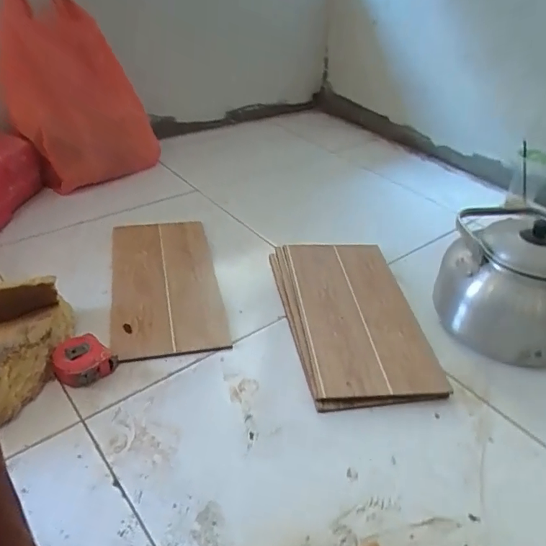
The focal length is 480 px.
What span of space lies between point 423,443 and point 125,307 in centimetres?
53.4

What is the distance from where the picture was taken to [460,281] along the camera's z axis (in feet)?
2.717

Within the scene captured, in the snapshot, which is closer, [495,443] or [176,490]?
[176,490]

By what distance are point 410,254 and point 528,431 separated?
47.8cm

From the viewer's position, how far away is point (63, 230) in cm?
103.4

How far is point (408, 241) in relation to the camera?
1544 mm

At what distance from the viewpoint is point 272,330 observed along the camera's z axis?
832 millimetres

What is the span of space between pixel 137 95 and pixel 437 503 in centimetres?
119.3

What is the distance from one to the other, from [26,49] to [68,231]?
460mm

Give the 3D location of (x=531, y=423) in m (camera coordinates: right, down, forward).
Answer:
(0.394, 0.230, 0.736)

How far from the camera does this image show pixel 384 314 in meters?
0.835

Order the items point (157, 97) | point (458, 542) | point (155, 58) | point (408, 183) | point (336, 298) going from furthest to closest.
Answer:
point (408, 183) → point (157, 97) → point (155, 58) → point (336, 298) → point (458, 542)

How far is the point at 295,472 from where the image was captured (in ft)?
2.052

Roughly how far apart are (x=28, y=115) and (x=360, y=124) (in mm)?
1091

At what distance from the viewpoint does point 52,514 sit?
0.561 meters

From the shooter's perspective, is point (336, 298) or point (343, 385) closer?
point (343, 385)

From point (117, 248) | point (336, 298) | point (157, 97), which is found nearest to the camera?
point (336, 298)

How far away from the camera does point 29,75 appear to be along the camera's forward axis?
3.689 ft

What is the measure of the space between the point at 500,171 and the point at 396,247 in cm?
39.0

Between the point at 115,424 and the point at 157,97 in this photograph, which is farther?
the point at 157,97

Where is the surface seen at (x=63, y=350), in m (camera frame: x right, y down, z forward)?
(-0.310, 0.114, 0.711)

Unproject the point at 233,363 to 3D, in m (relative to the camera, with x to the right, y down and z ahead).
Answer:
(-0.064, 0.144, 0.767)

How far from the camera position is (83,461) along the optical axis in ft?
2.022
